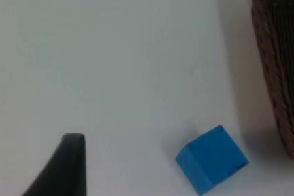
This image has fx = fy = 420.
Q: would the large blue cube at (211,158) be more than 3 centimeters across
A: yes
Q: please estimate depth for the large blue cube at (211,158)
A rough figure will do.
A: 44 centimeters
